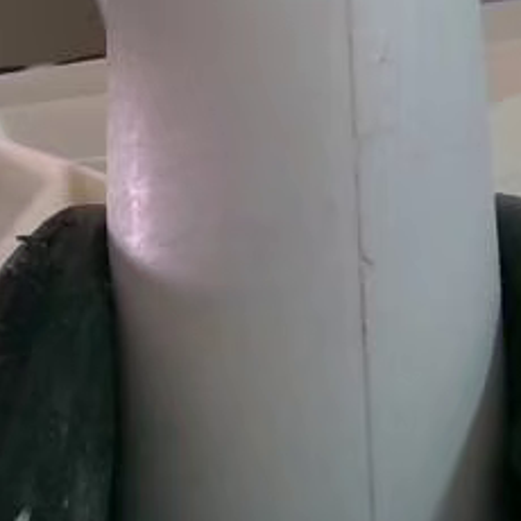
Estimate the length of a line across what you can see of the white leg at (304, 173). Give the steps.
Actual span ≈ 3.0 cm
Endpoints: (112, 176), (488, 172)
Span in the image = √((488 - 112)² + (176 - 172)²) = 376 px
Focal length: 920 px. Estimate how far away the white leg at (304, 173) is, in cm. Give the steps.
Distance from the camera = focal length × actual span / span in the image = 920 × 3.0 / 376 = 7.3 cm
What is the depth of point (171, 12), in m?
0.075
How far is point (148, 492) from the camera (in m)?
0.071
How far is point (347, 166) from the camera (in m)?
0.068
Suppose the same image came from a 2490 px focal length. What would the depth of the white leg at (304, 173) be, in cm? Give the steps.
Distance from the camera = focal length × actual span / span in the image = 2490 × 3.0 / 376 = 19.9 cm
